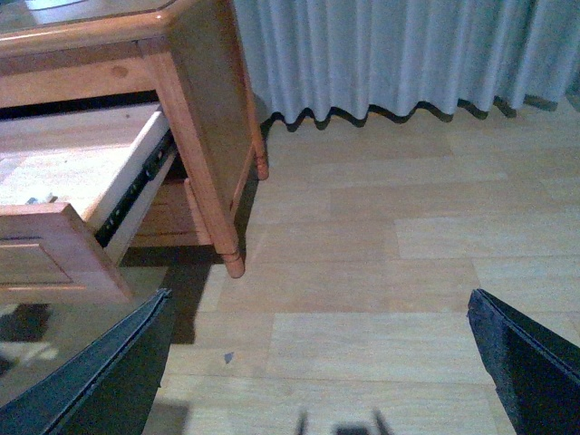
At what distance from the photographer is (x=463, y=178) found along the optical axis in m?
0.931

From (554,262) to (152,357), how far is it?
0.827 metres

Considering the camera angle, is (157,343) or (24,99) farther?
(24,99)

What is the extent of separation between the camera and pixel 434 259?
0.747 meters

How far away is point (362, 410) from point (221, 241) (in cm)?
36.4

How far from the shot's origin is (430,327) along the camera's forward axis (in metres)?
0.632

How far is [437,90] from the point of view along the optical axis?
1.119 m

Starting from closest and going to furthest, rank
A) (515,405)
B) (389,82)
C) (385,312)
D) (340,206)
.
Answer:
(515,405), (385,312), (340,206), (389,82)

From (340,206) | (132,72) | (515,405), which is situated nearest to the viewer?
(515,405)

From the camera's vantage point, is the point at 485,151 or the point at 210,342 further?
the point at 485,151

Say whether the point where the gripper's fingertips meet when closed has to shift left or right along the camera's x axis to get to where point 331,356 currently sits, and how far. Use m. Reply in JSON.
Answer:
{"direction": "right", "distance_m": 0.062}

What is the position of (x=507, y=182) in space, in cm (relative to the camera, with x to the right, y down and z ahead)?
(54.4, -9.8, 89.6)

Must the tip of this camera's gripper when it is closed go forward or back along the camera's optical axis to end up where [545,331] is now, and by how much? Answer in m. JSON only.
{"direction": "back", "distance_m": 0.020}

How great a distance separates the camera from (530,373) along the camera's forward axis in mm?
78

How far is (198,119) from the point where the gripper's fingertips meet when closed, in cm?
46.6

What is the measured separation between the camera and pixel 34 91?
0.473m

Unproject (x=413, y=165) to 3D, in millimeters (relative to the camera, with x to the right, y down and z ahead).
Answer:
(344, -158, 1004)

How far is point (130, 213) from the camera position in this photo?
1.326ft

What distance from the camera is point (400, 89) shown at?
3.690ft

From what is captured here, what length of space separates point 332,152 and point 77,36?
79.6 centimetres

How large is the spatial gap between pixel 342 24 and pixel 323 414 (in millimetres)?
966

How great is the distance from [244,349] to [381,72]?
2.969ft

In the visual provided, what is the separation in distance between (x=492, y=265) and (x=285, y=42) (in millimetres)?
811

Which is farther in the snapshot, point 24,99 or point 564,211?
point 564,211

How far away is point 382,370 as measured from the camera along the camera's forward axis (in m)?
0.588

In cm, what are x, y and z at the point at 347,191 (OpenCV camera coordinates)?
(15.1, -8.0, 95.6)

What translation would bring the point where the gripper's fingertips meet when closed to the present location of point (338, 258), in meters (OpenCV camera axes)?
(0.097, 0.057, 0.684)
